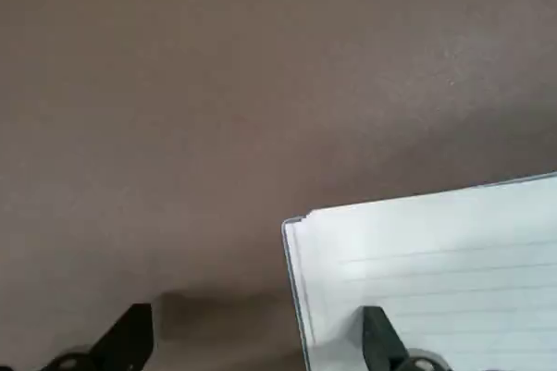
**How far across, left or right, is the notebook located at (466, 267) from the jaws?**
My estimate is 8.2 cm right.

